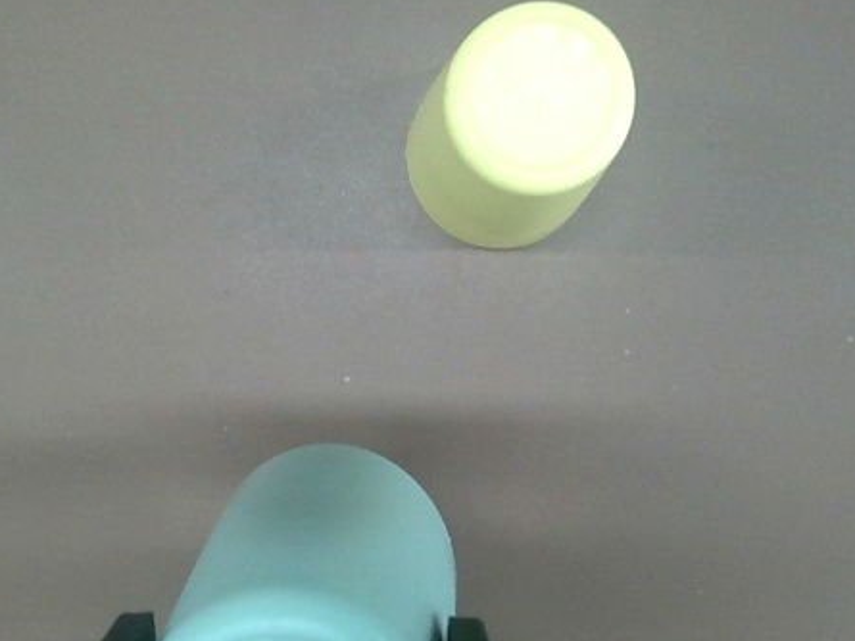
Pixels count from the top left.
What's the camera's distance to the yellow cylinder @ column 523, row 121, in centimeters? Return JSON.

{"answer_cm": 21.9}

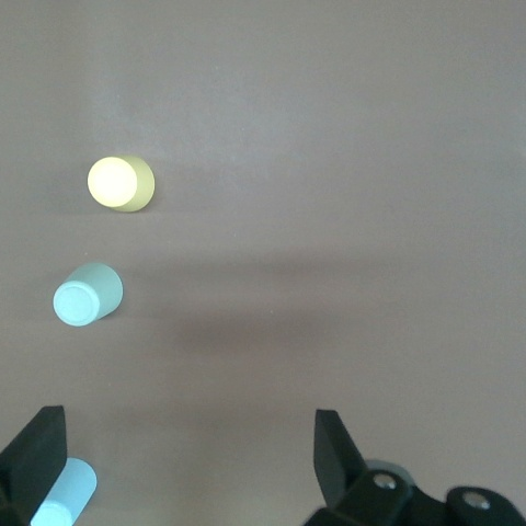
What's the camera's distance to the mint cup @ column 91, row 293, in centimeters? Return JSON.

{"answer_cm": 50.1}

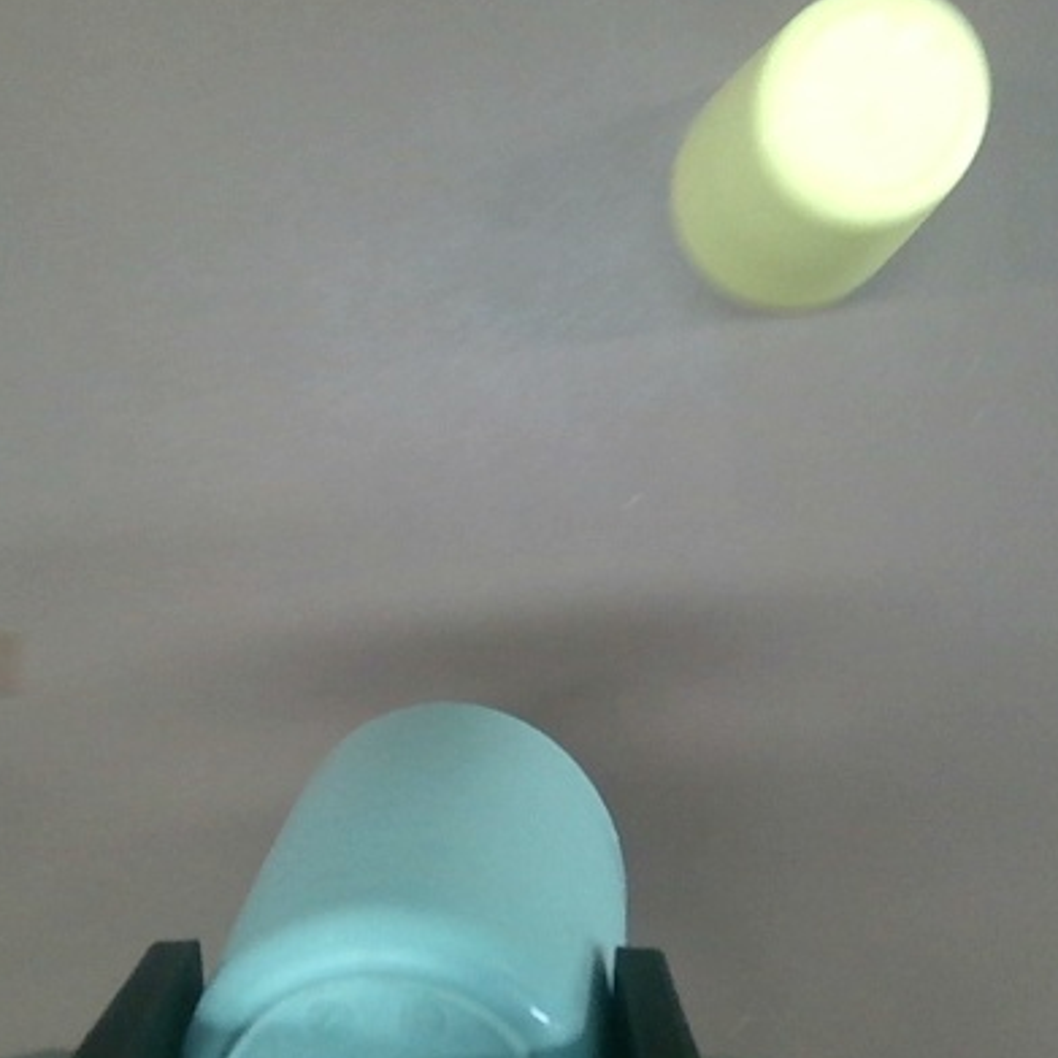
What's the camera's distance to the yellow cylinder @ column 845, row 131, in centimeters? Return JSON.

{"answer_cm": 25.3}

